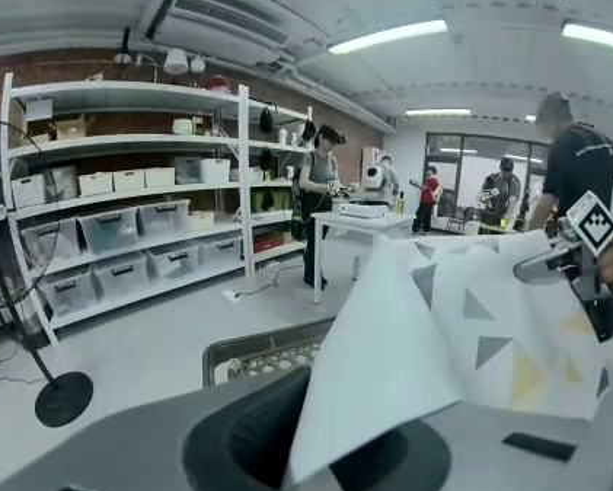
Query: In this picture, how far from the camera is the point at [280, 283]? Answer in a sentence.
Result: The point at [280, 283] is at a depth of 2.33 metres.
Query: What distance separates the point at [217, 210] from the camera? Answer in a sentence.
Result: The point at [217, 210] appears at a camera distance of 2.68 metres.
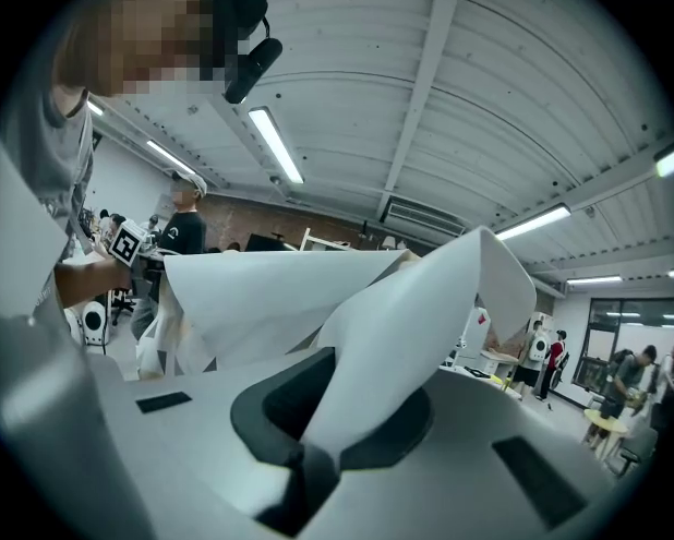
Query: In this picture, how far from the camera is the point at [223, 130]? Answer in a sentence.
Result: The point at [223, 130] is at a depth of 1.70 metres.
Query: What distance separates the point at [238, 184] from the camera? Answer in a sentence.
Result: The point at [238, 184] appears at a camera distance of 3.66 metres.
